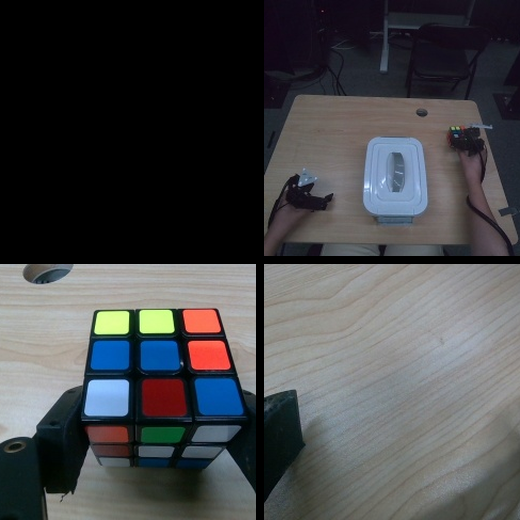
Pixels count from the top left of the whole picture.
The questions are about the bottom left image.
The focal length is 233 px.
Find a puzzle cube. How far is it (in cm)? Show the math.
Pixel: (162, 362)
Opposite edges: (83, 388), (240, 388)
Apparent size = 240 - 83 = 157 px
Real size ≈ 5.0 cm
Distance from the camera = focal length · real size / apparent size = 233 · 5.0 / 157 = 7.4 cm
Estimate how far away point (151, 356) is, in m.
0.080
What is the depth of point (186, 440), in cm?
8.0
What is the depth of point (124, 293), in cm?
19.7
